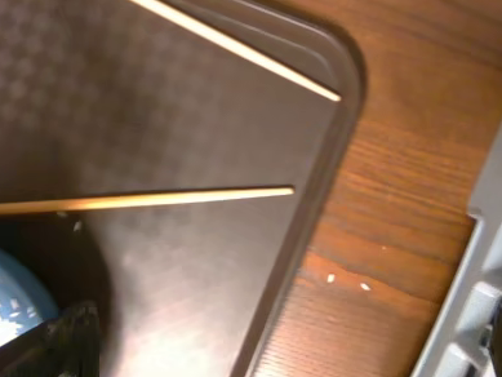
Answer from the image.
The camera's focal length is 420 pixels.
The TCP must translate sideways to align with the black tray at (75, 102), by 0.169 m left.
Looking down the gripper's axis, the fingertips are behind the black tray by 0.233 m.
